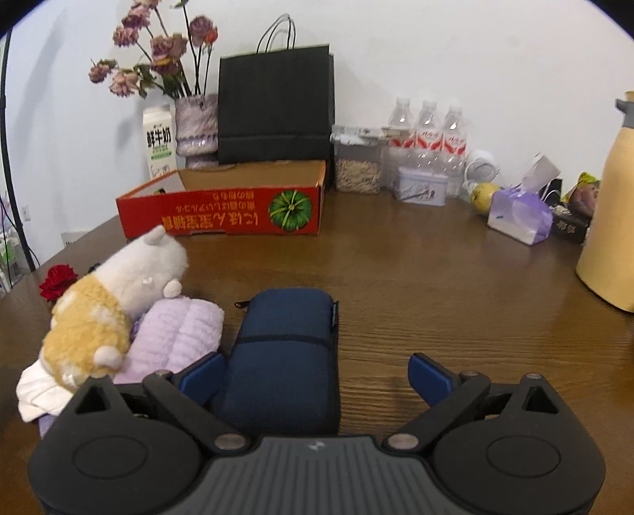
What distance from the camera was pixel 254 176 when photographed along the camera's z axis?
0.572m

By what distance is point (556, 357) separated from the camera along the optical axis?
0.198 metres

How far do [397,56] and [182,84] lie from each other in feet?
1.613

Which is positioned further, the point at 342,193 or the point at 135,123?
the point at 135,123

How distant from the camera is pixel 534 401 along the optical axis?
0.070 meters

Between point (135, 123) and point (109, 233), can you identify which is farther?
point (135, 123)

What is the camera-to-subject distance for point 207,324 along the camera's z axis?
0.586 ft

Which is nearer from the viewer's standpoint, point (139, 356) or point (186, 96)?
point (139, 356)

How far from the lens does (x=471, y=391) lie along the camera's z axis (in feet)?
0.244

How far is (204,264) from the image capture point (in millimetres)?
335

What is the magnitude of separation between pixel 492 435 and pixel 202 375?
0.102 meters

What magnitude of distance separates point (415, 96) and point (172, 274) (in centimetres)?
64.9

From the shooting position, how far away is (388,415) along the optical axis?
170 millimetres

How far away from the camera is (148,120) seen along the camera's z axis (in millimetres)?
518

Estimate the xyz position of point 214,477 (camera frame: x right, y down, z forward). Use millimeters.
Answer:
(-19, 35, 43)

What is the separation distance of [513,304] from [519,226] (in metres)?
0.231

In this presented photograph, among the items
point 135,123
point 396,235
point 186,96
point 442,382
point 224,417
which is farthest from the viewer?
point 135,123

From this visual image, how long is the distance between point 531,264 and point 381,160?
366 mm

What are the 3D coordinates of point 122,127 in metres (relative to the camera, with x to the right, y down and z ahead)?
(-0.624, -0.506, 0.683)

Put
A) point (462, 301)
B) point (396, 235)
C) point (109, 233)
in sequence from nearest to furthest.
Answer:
point (462, 301) → point (396, 235) → point (109, 233)

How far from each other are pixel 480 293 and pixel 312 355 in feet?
0.698

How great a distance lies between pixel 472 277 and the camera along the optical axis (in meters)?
0.313

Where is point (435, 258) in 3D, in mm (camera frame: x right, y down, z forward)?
(148, -36, 352)
